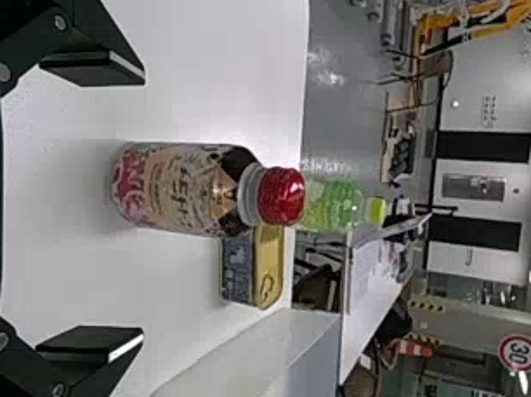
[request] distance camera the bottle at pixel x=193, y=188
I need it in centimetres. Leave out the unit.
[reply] 22.9
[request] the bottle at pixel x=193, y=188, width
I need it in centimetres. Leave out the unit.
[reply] 5.8
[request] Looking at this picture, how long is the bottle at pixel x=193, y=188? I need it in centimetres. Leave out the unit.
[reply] 13.0
